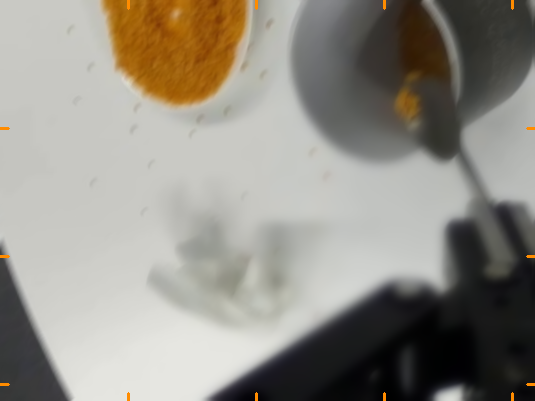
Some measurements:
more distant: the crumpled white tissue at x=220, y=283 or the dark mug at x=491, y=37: the crumpled white tissue
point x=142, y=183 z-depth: 59.1 cm
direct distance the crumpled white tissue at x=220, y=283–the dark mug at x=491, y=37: 32.7 cm
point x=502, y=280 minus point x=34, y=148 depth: -58.5 cm
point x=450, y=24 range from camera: 23.6 cm
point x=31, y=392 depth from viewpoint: 307.0 cm
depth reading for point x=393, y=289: 11.8 cm
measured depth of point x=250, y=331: 55.6 cm
